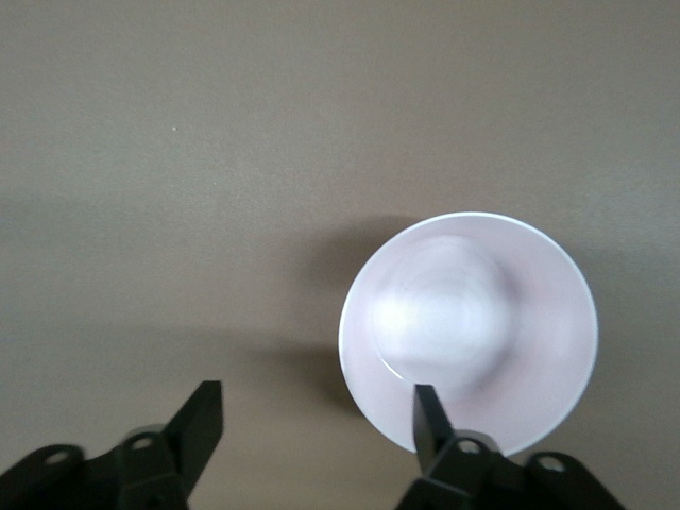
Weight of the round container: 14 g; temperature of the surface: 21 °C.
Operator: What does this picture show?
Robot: A round, pale, empty container sits on a plain greyish-brown surface, with the two black fingers of a gripper reaching in from the bottom edge.
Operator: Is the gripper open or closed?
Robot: It is open.
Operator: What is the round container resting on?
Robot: The round container is resting on a plain greyish-brown surface.
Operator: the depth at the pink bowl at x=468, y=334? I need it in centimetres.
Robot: 24cm.
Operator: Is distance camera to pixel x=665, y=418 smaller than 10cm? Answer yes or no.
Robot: No.
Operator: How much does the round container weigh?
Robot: The round container weighs 14 g.
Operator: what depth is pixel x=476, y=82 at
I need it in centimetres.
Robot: 23cm.
